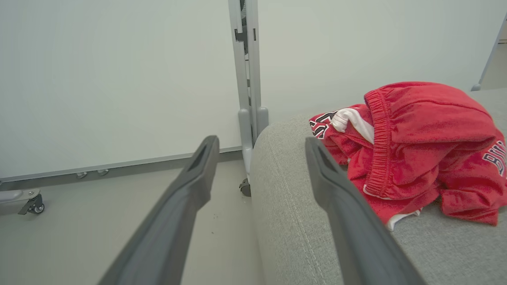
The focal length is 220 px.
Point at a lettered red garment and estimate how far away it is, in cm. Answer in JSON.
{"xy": [418, 141], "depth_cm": 19.8}
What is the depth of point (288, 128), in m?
0.446
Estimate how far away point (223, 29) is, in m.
0.655
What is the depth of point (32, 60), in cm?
60.7
